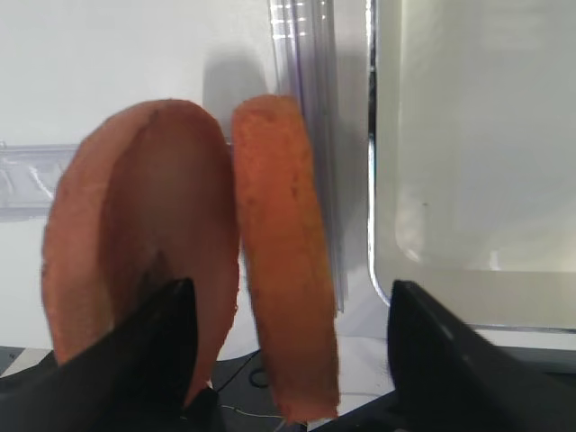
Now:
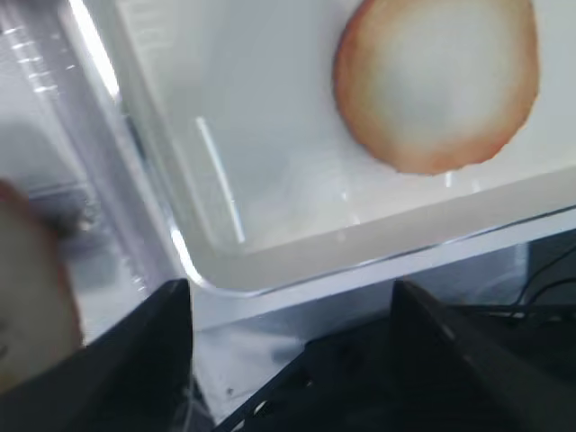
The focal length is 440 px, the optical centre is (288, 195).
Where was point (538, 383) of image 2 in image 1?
on the gripper
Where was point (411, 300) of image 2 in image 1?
on the gripper
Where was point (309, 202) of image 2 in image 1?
[542, 229]
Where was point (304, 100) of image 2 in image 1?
out of view
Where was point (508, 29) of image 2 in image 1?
out of view
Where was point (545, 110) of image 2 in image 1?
out of view
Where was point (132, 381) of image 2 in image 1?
on the gripper
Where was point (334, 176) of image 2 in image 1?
out of view
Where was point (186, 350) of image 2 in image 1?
on the gripper
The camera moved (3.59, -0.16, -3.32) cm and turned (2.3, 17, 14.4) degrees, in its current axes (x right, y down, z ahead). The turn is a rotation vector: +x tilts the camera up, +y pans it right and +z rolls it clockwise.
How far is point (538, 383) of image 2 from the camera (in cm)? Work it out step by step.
In image 1: it moves with the camera, so can't triangulate
Estimated depth: about 7.1 cm
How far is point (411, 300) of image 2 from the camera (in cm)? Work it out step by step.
In image 1: it moves with the camera, so can't triangulate
Estimated depth: about 10.3 cm
